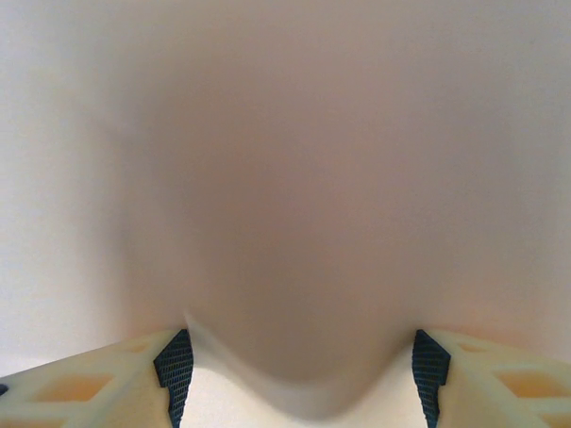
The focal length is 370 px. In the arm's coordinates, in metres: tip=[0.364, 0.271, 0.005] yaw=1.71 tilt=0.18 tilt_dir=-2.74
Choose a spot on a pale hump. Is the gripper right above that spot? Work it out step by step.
Pale hump: pixel (302, 353)
Spot straight below the gripper: (304, 345)
Gap right in the image ~ 0.000 m
Gap up in the image ~ -0.001 m
Image right, in the arm's axes = (cos(yaw), sin(yaw)) = (cos(1.71), sin(1.71)) = (-0.139, 0.990)
Image up, in the arm's axes = (-sin(yaw), cos(yaw)) = (-0.990, -0.139)
Move = gap right * image right + gap up * image up = 0.000 * (-0.139, 0.990) + (-0.001) * (-0.990, -0.139) = (0.001, 0.000) m
Target = tip + move = (0.364, 0.271) + (0.001, 0.000) = (0.365, 0.271) m
Distance to move = sqrt(0.001**2 + 0.000**2) = 0.001 m
Lined up (within 0.02 m)? 0.001 < 0.02, so yes
